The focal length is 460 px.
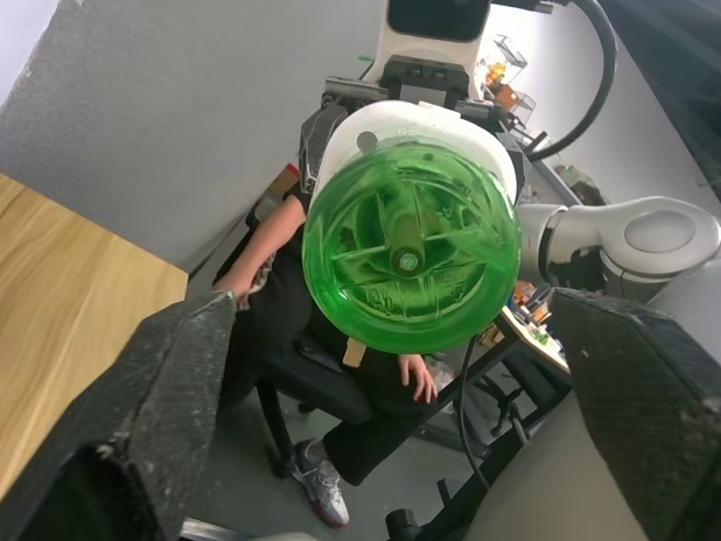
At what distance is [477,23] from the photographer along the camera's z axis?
0.18m

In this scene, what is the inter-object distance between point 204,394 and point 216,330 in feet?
0.04

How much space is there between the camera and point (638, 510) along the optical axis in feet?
0.25

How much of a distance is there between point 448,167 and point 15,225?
493 millimetres

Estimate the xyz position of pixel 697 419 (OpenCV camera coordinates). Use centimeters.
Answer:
(4.6, 2.0, 6.3)

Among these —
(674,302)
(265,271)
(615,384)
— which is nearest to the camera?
(615,384)

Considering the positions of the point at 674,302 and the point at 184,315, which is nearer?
the point at 184,315

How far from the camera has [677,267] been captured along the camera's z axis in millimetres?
271

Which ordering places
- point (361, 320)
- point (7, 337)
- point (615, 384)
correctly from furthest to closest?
point (7, 337), point (361, 320), point (615, 384)

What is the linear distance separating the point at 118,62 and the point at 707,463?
2.674ft

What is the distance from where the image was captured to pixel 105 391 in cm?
6.4

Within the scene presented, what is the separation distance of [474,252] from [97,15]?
2.416ft

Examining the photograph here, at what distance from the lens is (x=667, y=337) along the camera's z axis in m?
0.07

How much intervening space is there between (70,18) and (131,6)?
8.4cm

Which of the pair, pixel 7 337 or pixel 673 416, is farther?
pixel 7 337

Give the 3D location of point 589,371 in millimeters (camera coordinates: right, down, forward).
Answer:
(45, 20, 92)

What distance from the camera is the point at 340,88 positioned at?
0.647ft

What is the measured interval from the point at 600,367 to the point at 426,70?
0.488 ft

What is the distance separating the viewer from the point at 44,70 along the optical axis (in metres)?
0.65

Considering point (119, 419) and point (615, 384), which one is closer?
point (119, 419)

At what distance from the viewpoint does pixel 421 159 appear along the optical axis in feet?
0.34

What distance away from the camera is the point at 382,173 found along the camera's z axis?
0.349 feet

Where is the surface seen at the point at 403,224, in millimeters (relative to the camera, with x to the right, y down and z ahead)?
(10, -11, 110)
